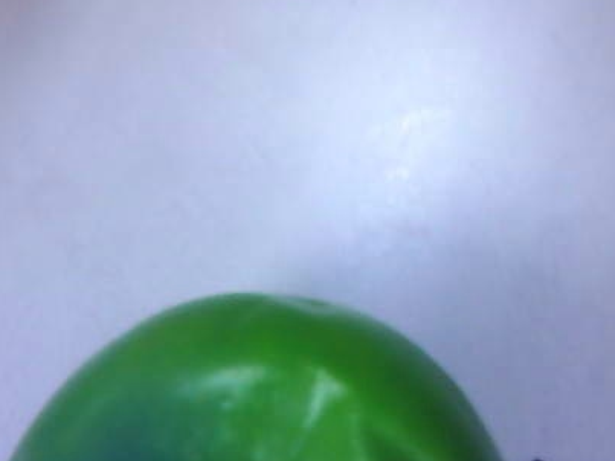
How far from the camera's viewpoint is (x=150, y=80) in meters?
0.185

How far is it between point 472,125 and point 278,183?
1.90 inches

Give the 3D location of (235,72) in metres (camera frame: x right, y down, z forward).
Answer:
(-0.019, -0.041, 0.179)

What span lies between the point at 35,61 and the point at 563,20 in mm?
141

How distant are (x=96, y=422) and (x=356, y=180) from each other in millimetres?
91

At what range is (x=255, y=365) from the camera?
90mm

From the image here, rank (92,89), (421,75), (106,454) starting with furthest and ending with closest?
(92,89) → (421,75) → (106,454)

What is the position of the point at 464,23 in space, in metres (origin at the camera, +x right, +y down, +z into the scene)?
(0.038, -0.051, 0.168)

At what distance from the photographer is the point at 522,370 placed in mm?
147

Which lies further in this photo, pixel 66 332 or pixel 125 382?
pixel 66 332

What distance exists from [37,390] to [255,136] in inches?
3.20

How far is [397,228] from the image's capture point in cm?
16.0

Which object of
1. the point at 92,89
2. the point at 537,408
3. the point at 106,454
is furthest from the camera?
the point at 92,89

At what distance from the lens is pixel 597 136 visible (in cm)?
15.4

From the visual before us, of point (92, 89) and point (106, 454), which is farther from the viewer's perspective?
point (92, 89)

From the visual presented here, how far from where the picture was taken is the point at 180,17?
0.615ft

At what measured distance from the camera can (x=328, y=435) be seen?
8.6 cm

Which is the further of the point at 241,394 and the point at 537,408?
the point at 537,408

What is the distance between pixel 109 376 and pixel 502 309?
89 mm

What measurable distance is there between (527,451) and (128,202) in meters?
0.110

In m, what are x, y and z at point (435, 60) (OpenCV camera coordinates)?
(0.031, -0.042, 0.167)

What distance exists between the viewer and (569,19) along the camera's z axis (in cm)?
16.2

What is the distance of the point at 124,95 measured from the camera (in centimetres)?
18.6
